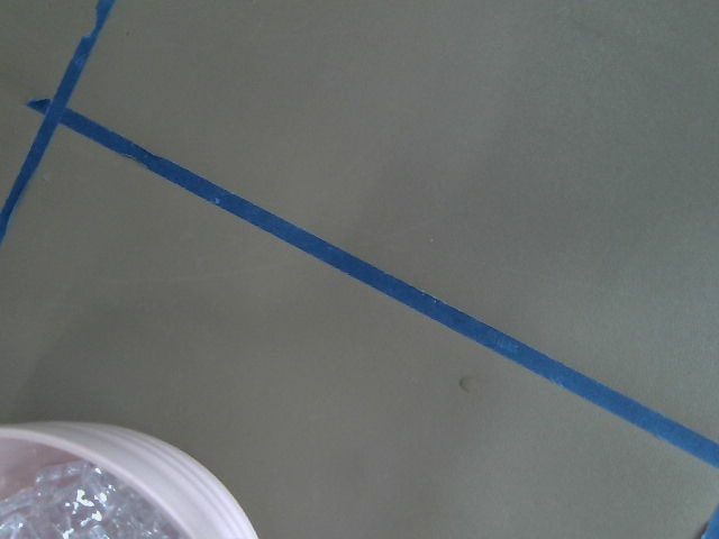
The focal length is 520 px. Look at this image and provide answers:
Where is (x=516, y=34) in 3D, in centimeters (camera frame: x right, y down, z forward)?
(7.6, -11.5, 25.5)

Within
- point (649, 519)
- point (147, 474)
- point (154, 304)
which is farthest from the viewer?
point (154, 304)

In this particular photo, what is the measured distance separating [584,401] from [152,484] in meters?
0.191

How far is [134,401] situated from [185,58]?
0.189 meters

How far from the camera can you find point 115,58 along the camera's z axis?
290 millimetres

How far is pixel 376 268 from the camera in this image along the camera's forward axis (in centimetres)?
26.4

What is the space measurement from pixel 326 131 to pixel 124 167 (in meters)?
0.116

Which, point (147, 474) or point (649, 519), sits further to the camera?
point (649, 519)

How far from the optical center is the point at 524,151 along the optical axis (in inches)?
9.97

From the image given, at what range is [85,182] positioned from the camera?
0.291m

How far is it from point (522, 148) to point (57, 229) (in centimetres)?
25.6

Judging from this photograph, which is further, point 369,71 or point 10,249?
point 10,249

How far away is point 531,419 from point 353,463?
91mm

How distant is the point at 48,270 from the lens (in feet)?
0.965

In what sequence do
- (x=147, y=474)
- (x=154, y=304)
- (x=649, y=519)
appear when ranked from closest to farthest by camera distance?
1. (x=147, y=474)
2. (x=649, y=519)
3. (x=154, y=304)

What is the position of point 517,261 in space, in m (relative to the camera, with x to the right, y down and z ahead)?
(0.076, -0.003, 0.253)

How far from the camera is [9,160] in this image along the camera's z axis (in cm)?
30.0

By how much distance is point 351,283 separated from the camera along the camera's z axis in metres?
0.266

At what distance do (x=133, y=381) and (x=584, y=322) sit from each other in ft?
0.777

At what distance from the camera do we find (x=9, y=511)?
256mm

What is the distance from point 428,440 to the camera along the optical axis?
258 mm

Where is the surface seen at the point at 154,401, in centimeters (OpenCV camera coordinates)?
(-11.2, 7.3, 28.2)
